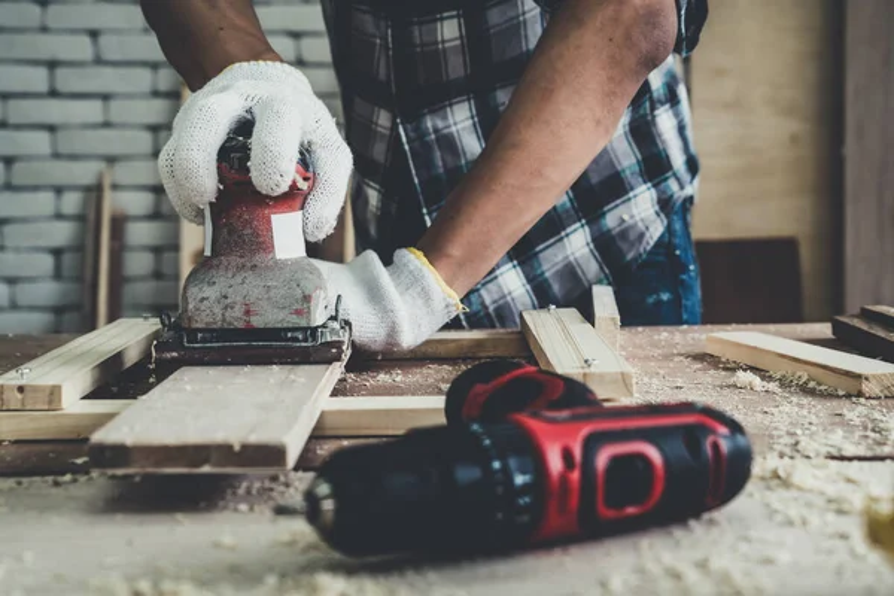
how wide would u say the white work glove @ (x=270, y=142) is 11.0 cm
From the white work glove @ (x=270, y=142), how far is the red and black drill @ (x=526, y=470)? 30.0 cm
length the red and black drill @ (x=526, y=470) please 18.6 cm
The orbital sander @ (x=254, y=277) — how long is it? 13.9 cm
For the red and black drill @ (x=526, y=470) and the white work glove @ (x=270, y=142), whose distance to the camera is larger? The white work glove
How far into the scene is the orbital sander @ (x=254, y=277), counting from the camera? 77.2 cm
